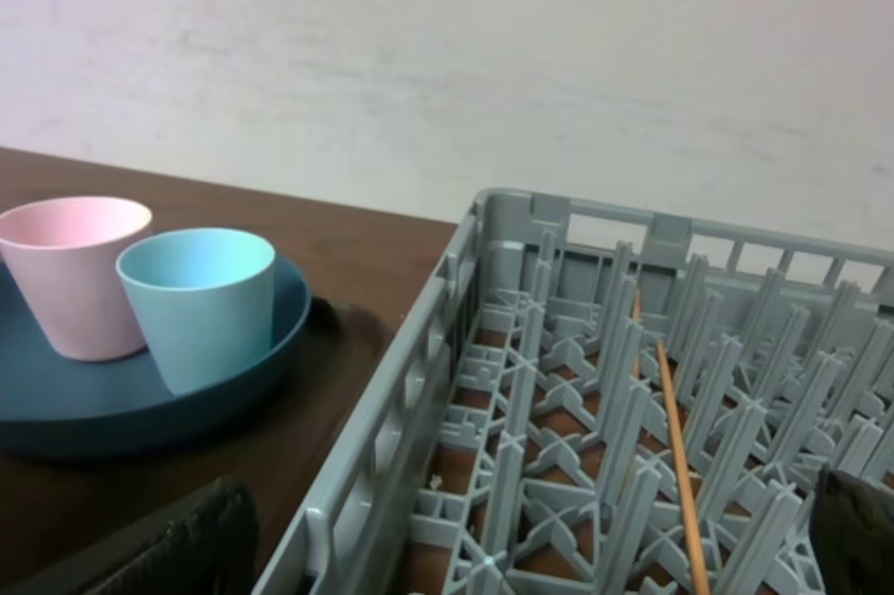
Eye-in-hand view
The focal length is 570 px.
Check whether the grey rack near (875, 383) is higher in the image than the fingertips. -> yes
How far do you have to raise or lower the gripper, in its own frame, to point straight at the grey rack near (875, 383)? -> down 15.5 cm
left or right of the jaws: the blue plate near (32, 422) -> left
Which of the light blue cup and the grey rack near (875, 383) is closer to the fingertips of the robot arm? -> the light blue cup
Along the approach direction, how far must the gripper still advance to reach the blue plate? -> about 13.0 cm
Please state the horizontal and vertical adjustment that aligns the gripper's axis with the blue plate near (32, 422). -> left 21.3 cm; down 7.3 cm
